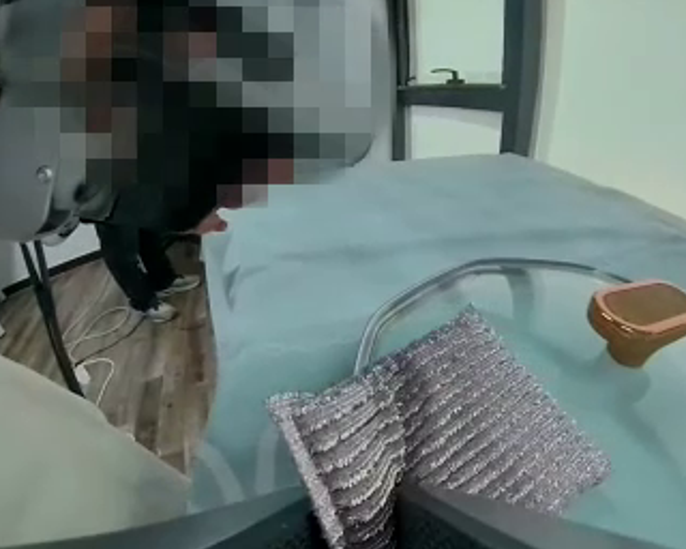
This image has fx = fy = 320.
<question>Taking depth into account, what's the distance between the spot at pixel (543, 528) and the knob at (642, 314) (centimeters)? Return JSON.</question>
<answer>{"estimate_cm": 11.5}</answer>
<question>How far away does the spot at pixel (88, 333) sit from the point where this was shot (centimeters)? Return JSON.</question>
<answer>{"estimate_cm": 165.5}</answer>
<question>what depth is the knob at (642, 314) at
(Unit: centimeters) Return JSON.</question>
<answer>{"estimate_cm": 11.2}</answer>
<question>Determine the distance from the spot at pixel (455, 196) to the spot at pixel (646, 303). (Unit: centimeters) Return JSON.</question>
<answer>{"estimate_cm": 39.8}</answer>
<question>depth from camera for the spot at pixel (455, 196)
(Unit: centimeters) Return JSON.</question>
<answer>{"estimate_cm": 49.1}</answer>
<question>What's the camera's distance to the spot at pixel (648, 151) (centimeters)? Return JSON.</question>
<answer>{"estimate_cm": 69.5}</answer>
